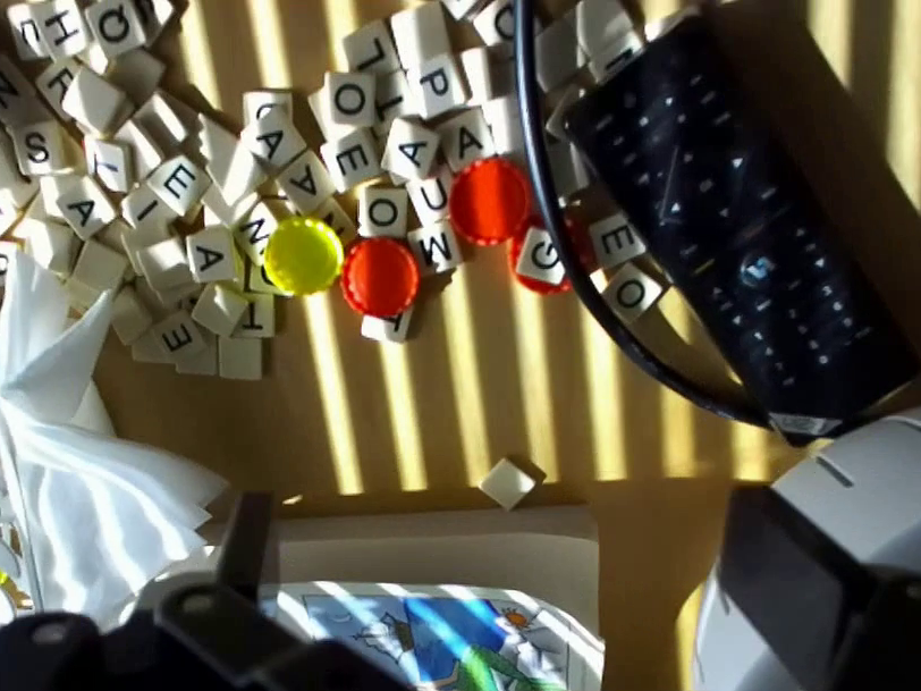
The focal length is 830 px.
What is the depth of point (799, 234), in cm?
30.0
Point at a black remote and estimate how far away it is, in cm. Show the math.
Position in the image: (699, 174)
Edges: (628, 64), (860, 412)
Apparent span = sqrt((860 - 628)^2 + (412 - 64)^2) = 418 px
Physical span ≈ 15.9 cm
Distance = focal length * physical span / apparent span = 830 * 15.9 / 418 = 31.6 cm
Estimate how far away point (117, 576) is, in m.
0.37
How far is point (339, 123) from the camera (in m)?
0.32
